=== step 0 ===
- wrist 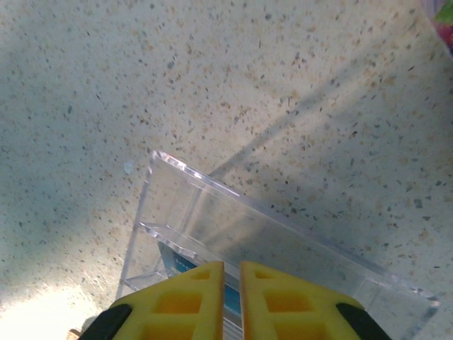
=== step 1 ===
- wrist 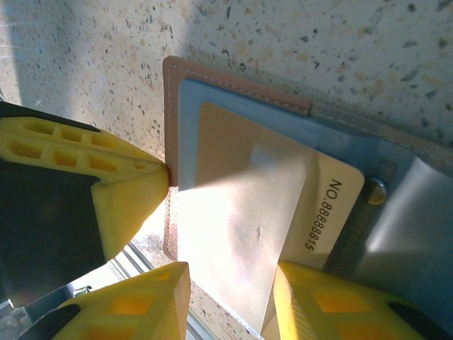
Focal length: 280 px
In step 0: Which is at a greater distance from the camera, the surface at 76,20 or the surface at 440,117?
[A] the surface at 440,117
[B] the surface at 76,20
B

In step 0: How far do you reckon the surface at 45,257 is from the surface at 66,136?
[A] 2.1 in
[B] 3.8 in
B

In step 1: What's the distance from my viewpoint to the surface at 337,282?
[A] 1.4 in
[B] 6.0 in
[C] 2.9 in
C

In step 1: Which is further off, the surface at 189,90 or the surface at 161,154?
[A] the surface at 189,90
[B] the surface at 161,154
B

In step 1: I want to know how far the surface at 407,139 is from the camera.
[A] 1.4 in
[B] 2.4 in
B

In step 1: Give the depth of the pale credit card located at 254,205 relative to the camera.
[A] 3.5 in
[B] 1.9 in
A

